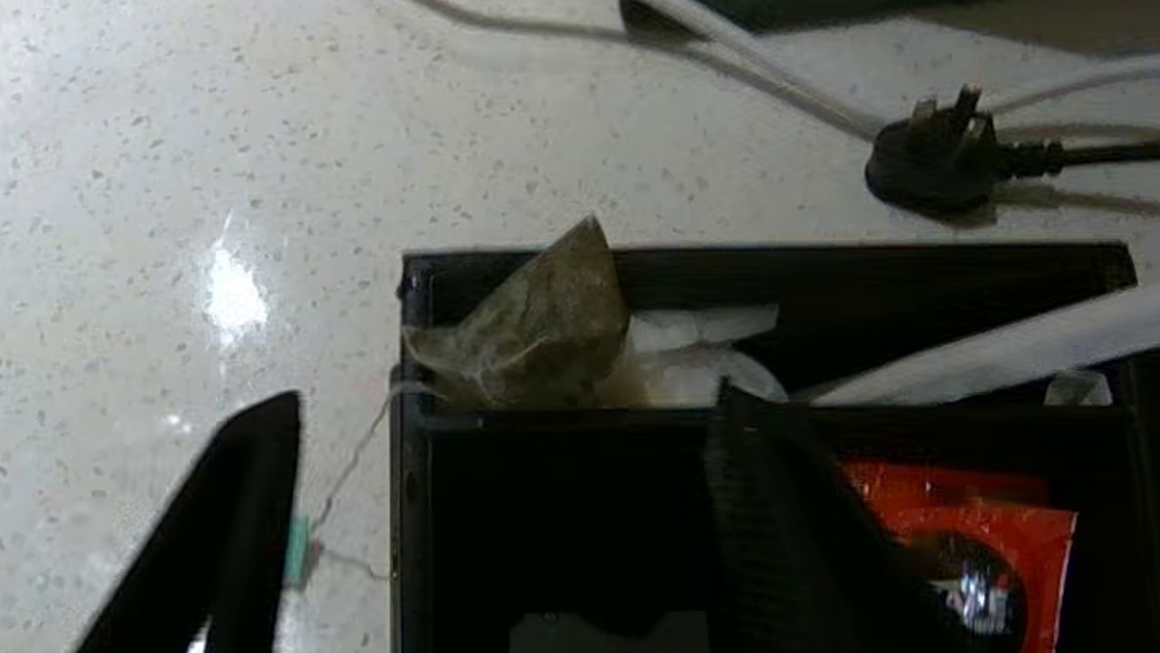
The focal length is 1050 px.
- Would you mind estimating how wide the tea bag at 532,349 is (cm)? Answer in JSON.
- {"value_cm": 4}
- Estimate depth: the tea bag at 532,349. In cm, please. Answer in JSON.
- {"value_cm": 21}
